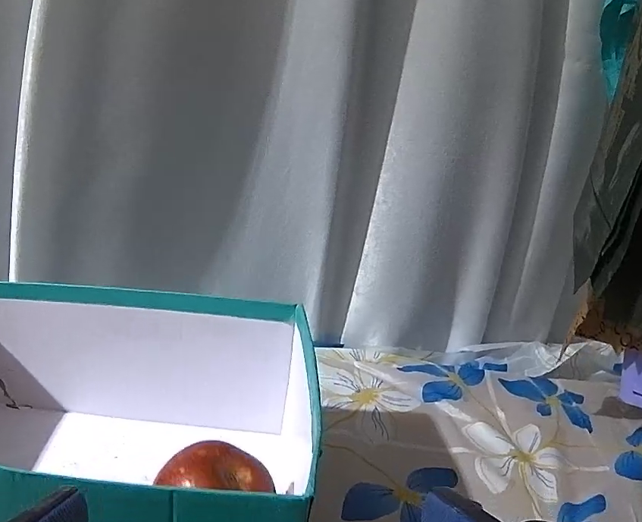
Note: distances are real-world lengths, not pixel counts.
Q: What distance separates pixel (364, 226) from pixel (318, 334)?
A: 12.3 cm
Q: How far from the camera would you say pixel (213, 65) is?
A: 48.6 cm
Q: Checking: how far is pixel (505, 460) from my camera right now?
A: 42.5 cm
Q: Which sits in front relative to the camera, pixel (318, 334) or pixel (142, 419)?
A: pixel (142, 419)
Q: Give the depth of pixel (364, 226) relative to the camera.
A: 56.2 cm
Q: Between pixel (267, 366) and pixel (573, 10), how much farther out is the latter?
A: 8.8 cm
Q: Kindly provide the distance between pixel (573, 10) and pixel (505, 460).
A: 43.2 cm
